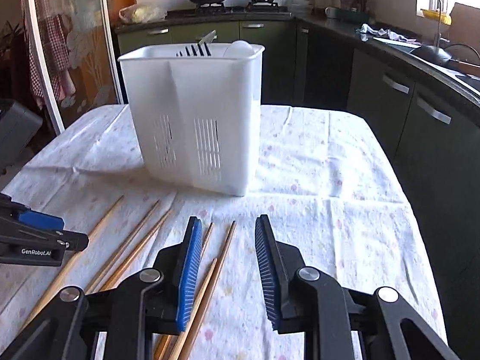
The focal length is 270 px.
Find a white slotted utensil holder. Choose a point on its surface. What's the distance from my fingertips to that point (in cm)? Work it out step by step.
Where the fingertips would meet: at (227, 235), depth ≈ 12.9 cm
White slotted utensil holder: at (193, 119), depth ≈ 25.7 cm
Forward = object depth − fingertip depth = 25.7 − 12.9 = 12.8 cm
Right of the fingertips ≈ -3.2 cm
Down from the fingertips ≈ -7.8 cm
Straight-line distance = √(forward² + right² + down²) = √(12.8² + (-3.2)² + (-7.8)²) = 15.3 cm
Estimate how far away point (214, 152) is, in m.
0.274
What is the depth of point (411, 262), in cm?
20.4
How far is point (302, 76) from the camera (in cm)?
164.9
